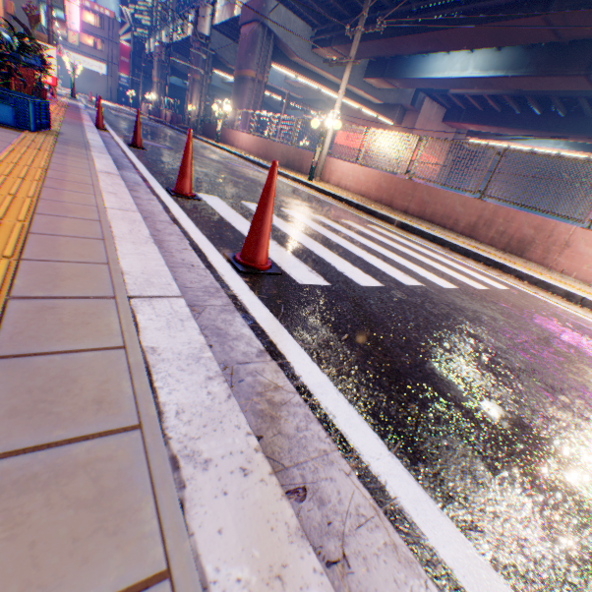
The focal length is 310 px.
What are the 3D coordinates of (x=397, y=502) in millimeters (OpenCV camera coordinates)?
(345, 696, 1038)

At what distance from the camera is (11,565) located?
0.52 m

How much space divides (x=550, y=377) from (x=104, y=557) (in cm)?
284

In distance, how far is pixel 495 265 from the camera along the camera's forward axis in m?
6.04

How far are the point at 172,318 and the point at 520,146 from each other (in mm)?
41489

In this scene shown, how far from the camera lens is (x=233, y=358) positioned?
4.84 feet

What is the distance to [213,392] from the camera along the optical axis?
0.98 metres

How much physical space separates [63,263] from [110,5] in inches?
4005

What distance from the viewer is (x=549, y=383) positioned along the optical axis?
2198mm

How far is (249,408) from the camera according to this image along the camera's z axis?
4.00 ft

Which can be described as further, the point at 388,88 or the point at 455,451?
the point at 388,88

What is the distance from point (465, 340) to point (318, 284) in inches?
50.4

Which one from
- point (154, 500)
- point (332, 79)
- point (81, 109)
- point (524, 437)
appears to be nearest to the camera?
point (154, 500)

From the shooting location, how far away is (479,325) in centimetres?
291

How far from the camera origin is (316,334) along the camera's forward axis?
6.31 ft

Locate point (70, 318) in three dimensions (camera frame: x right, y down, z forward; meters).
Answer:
(-0.79, 0.08, 1.12)

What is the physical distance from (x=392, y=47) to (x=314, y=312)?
901 inches

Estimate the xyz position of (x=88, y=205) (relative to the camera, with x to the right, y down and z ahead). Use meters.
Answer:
(-1.48, -0.65, 2.30)

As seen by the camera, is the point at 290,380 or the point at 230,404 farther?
the point at 290,380

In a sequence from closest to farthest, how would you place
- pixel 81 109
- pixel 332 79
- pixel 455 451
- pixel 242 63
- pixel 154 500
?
pixel 154 500, pixel 455 451, pixel 81 109, pixel 242 63, pixel 332 79

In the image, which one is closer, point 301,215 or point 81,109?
point 301,215

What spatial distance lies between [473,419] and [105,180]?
3597 millimetres

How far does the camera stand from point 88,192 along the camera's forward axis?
8.51ft
